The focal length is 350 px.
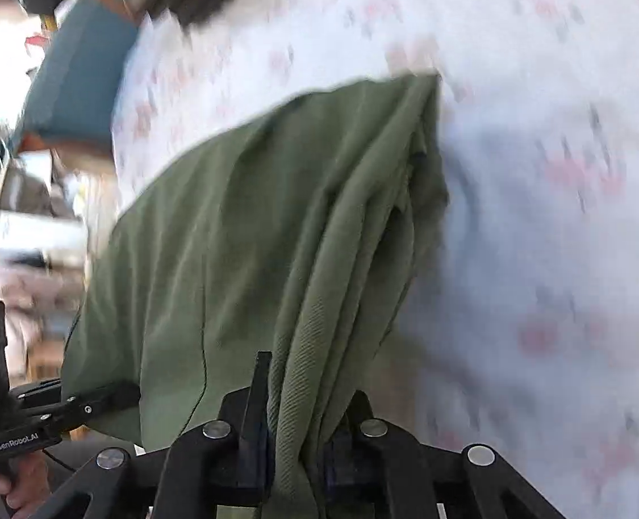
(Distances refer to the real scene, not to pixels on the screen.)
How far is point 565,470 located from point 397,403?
10.2 centimetres

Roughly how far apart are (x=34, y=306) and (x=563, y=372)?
5.301ft

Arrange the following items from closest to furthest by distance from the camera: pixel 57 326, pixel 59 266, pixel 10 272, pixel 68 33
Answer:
1. pixel 68 33
2. pixel 10 272
3. pixel 57 326
4. pixel 59 266

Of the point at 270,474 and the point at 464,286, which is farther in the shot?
the point at 464,286

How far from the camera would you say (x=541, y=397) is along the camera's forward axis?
0.13 m

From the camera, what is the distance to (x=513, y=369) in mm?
141

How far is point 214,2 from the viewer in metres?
0.34

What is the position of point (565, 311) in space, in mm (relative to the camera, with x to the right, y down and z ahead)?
(113, 22, 130)

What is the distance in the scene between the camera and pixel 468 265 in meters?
0.17

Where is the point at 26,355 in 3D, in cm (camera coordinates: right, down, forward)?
(-116.7, 37.5, 99.5)

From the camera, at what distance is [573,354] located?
4.85 inches

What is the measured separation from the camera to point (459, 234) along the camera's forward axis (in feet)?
0.56

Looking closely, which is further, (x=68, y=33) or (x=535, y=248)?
(x=68, y=33)

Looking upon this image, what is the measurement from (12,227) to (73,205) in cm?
64.6

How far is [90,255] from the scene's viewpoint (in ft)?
6.88

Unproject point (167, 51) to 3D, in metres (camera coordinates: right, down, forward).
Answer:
(-0.233, -0.335, 0.446)

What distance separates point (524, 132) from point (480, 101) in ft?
0.11

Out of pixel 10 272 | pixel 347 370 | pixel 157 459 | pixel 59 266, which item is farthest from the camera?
pixel 59 266

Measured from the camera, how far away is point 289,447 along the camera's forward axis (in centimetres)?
7.4

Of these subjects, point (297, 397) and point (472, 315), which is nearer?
point (297, 397)

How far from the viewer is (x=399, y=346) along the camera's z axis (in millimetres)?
183

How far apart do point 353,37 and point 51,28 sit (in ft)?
4.06

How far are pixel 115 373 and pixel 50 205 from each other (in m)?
2.69
